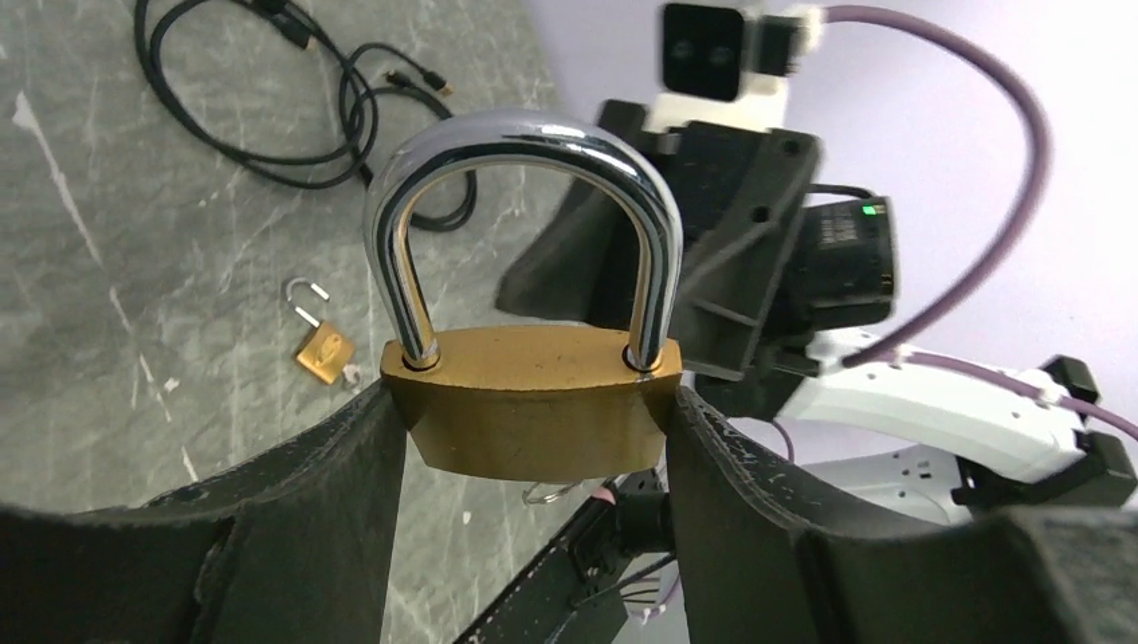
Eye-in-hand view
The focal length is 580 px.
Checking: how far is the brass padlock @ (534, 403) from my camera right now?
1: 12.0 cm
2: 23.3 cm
1

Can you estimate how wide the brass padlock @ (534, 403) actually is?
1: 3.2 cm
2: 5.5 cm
2

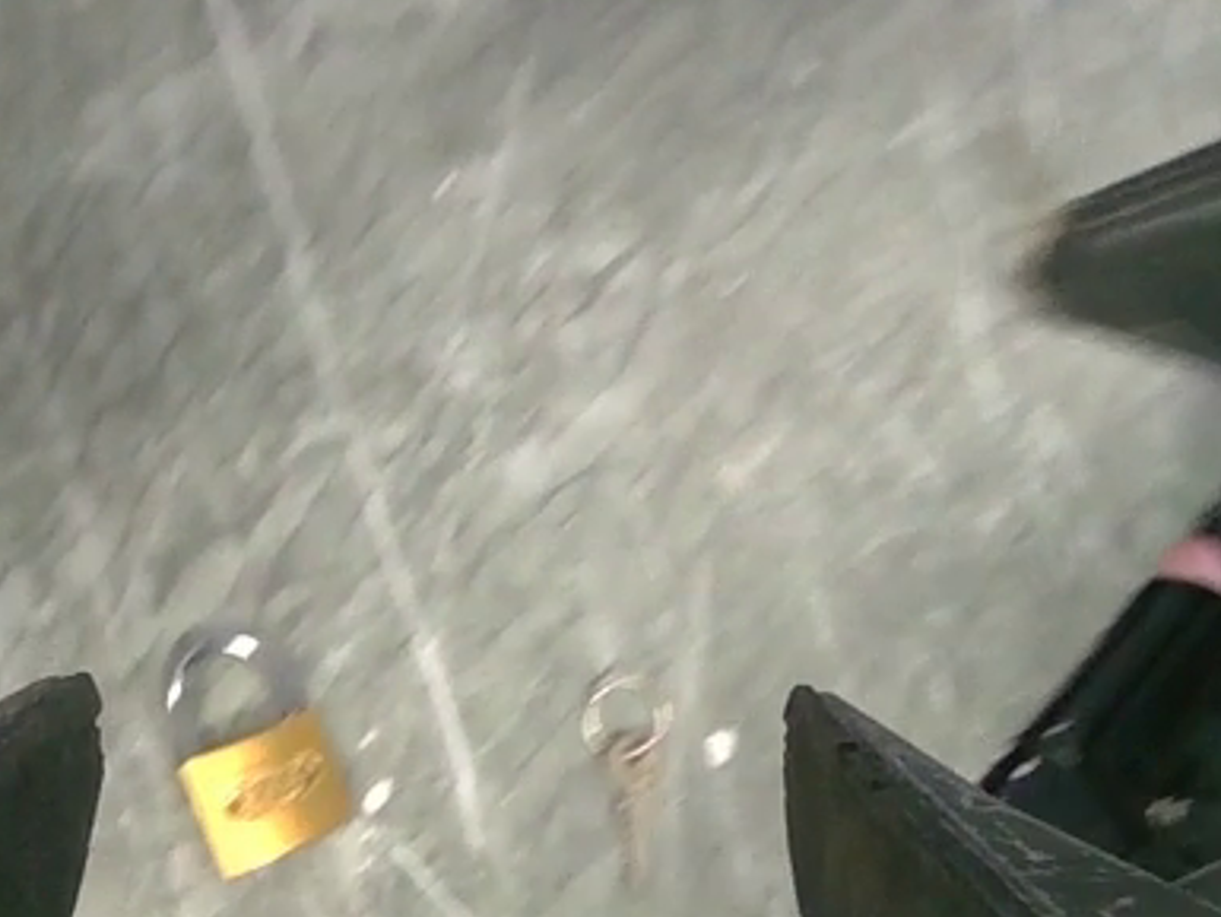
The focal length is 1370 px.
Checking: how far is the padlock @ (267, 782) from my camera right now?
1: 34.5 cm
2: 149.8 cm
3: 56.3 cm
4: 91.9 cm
1

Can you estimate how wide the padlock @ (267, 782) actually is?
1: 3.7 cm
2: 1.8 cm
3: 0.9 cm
1

